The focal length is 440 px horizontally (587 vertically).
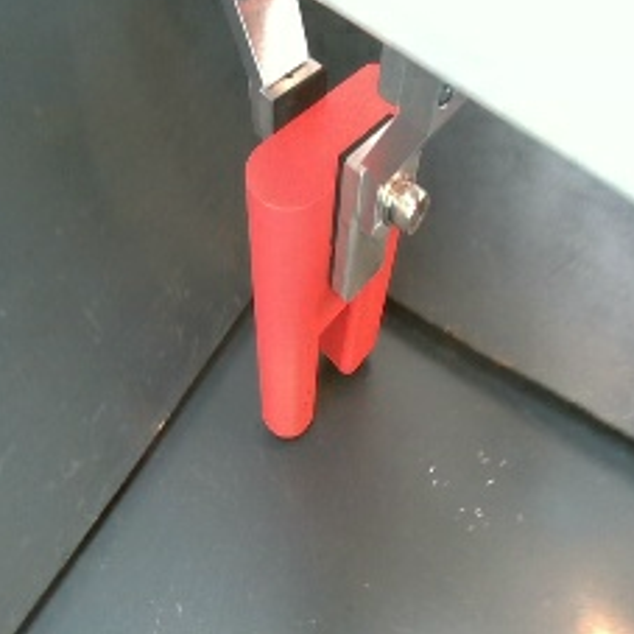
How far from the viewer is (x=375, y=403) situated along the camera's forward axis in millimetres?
211

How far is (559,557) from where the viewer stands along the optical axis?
0.18 m

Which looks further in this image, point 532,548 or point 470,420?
point 470,420

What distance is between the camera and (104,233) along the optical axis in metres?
0.18

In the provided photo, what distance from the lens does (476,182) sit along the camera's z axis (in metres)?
0.21

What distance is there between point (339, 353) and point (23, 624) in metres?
0.15

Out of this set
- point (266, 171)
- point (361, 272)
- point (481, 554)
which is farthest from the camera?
point (481, 554)

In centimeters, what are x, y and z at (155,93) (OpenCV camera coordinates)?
(-7.6, -7.9, 20.1)

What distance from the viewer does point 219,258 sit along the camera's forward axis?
0.22 meters

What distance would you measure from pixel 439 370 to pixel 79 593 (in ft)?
0.58

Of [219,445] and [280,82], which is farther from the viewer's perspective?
[219,445]

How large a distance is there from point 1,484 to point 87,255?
73 mm

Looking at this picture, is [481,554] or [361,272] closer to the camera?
[361,272]

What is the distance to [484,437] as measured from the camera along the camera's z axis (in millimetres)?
204

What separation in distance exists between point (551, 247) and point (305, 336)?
0.12 m

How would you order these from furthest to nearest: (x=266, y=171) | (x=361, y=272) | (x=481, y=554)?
(x=481, y=554) > (x=361, y=272) > (x=266, y=171)

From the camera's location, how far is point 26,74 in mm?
166

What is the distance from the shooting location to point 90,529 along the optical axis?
0.584ft

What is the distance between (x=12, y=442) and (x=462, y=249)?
0.665 feet

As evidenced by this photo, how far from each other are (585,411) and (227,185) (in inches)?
7.35

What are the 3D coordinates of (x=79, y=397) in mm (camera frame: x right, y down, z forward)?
(-96, 25, 171)

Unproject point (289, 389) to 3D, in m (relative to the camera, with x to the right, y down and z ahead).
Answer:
(-0.012, 0.023, 0.182)

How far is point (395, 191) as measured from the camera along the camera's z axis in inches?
4.98
